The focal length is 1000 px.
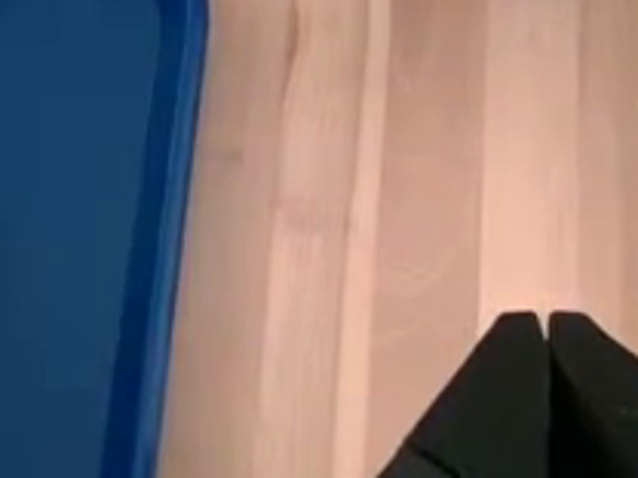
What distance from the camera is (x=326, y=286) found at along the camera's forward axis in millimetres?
438

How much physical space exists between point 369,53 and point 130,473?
213 mm

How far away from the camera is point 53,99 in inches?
17.46

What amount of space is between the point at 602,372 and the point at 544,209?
379 millimetres

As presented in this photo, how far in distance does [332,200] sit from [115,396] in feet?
0.40

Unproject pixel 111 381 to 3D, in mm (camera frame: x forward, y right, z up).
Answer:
(417, -82, -57)

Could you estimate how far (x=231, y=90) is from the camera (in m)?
0.46

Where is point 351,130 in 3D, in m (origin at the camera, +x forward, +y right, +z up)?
(0.456, 0.016, 0.050)

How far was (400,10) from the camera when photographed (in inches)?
18.62

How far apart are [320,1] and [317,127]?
63 millimetres

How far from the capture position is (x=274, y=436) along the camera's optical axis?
42.1 cm

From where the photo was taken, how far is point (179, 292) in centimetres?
43.0

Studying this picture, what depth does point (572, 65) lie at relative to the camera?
47.5 cm

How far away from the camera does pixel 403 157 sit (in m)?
0.46

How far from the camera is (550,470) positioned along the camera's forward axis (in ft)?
0.29

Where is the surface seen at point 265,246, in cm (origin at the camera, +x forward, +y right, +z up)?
(43.9, -2.2, -0.3)

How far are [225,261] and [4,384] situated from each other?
9.9 centimetres

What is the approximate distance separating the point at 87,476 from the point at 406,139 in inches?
7.76
